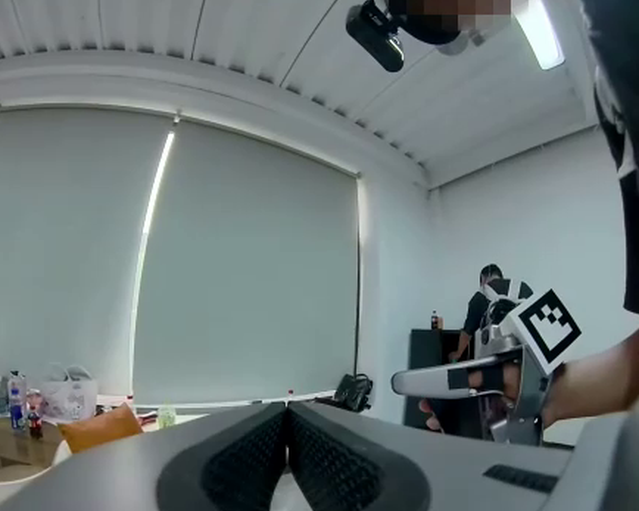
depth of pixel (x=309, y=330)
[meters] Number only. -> 1.64
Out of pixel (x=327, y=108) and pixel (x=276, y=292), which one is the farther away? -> pixel (x=327, y=108)
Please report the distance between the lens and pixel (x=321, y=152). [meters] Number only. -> 2.01
